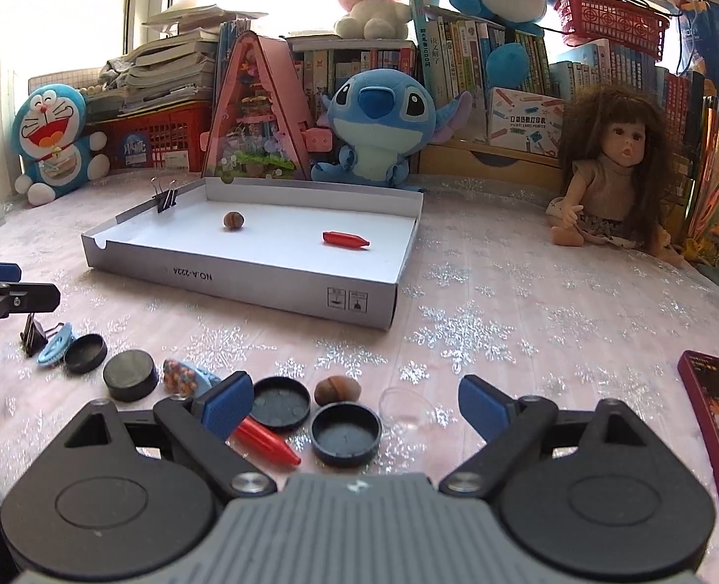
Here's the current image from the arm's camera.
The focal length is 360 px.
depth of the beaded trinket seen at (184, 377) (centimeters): 17.5
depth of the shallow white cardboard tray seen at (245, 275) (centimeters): 24.6
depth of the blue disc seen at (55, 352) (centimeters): 18.0
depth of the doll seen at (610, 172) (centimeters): 39.2
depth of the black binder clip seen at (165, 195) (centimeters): 38.8
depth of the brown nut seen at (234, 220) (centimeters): 36.8
